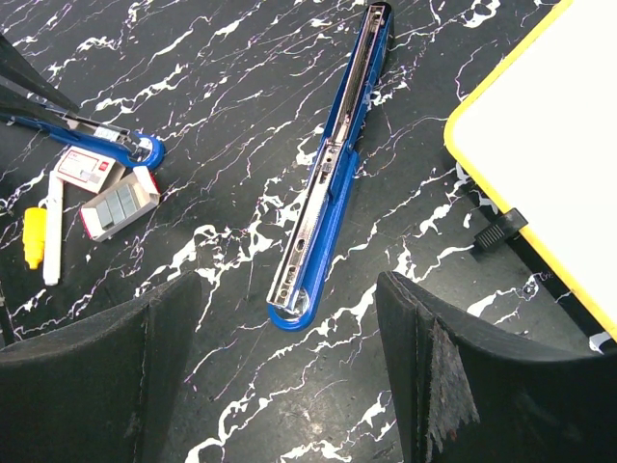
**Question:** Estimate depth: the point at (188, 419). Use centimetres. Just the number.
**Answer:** 29

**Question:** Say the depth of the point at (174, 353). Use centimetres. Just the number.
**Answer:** 12

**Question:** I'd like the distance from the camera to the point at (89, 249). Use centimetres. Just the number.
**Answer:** 36

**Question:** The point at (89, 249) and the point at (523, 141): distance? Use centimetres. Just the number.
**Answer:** 38

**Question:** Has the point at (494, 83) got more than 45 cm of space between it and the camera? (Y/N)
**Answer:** N

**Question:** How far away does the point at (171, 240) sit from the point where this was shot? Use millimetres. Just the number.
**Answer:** 340

